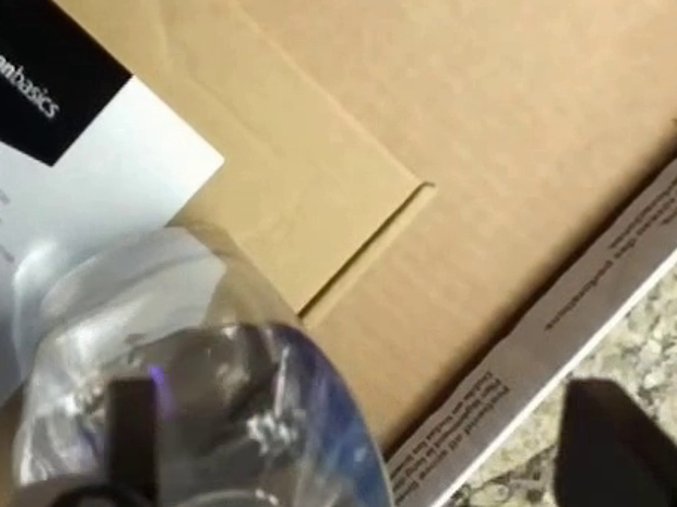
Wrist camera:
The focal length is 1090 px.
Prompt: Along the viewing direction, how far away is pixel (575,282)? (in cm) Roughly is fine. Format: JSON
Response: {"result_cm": 35}

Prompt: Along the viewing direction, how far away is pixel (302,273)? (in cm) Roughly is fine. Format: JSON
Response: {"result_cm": 32}

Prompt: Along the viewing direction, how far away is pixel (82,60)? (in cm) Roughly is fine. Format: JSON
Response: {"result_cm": 29}

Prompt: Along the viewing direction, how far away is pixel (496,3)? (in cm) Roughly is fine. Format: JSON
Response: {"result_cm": 34}

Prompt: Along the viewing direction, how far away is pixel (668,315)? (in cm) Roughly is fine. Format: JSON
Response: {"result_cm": 38}

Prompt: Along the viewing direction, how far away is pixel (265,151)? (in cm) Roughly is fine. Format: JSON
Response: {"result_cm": 31}

